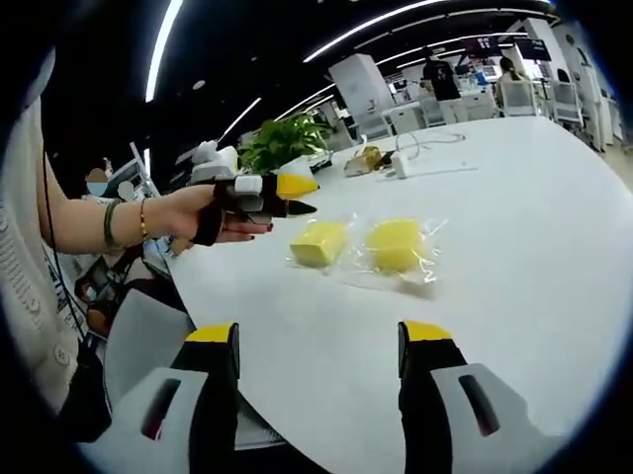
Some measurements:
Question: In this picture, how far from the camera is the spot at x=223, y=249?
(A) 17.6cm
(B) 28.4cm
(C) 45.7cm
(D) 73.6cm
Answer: (D)

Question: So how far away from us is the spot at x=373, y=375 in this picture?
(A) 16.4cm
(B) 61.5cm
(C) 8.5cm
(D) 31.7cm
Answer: (A)

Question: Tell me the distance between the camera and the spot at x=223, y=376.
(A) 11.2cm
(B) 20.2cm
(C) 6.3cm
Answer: (C)

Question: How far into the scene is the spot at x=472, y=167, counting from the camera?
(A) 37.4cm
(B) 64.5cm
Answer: (A)

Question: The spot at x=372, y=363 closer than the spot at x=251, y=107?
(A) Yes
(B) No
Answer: (A)

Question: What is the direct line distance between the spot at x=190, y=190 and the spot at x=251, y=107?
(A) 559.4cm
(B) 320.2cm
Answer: (A)

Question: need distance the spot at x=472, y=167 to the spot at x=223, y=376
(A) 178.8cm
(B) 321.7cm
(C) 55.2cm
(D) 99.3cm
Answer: (C)

